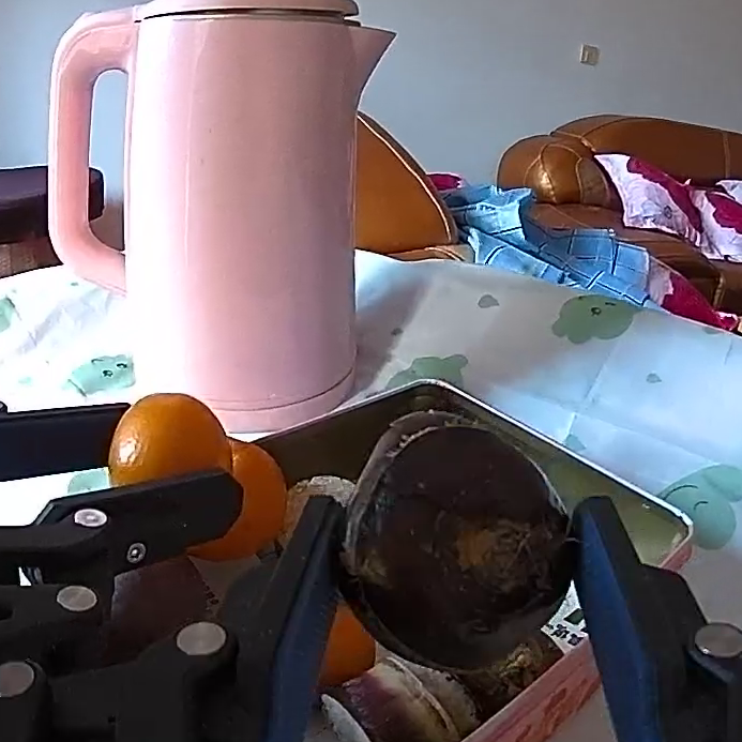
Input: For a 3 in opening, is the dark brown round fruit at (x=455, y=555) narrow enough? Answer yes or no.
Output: yes
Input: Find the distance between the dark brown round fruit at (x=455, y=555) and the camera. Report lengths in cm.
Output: 10.2 cm
